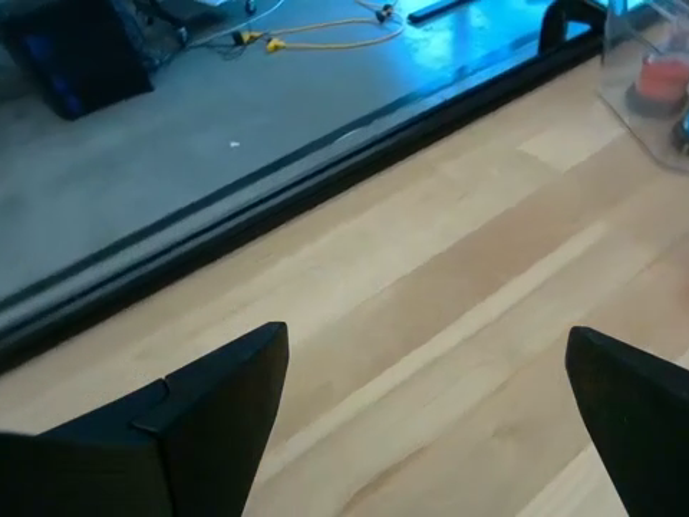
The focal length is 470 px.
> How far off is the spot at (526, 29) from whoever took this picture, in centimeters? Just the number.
236.7
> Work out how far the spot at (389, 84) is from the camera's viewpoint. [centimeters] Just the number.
217.7
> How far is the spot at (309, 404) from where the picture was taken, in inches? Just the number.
9.9
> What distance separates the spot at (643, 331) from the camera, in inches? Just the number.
9.6
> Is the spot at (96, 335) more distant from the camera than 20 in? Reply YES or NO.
NO.
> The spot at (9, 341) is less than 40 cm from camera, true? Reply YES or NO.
YES.
